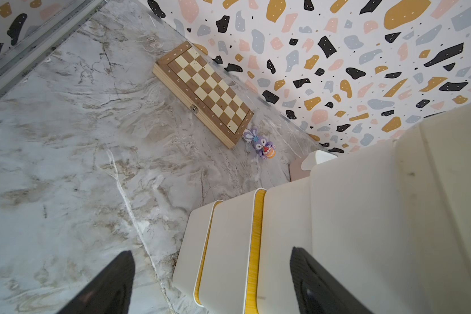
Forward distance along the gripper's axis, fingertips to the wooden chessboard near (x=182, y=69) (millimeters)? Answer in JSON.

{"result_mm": 392}

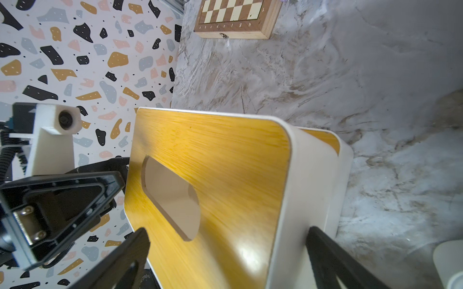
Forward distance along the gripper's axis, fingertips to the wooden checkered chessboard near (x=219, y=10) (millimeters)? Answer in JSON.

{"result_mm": 385}

